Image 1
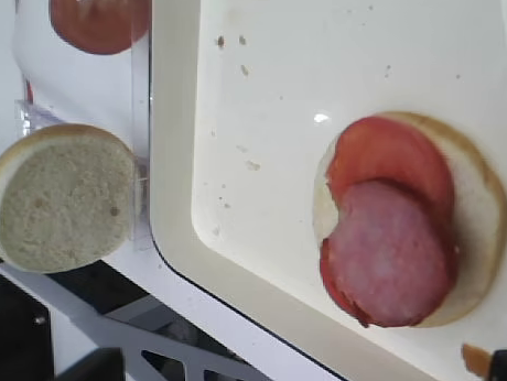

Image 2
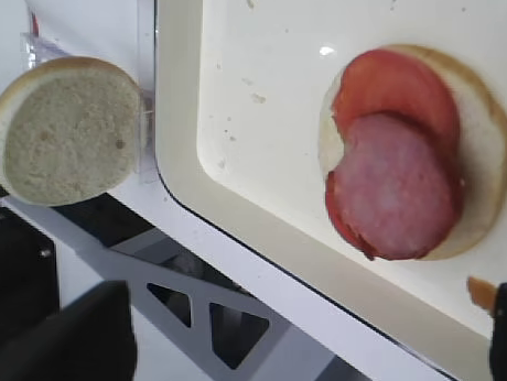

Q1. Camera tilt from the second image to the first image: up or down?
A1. up

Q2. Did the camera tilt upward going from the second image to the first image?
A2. yes

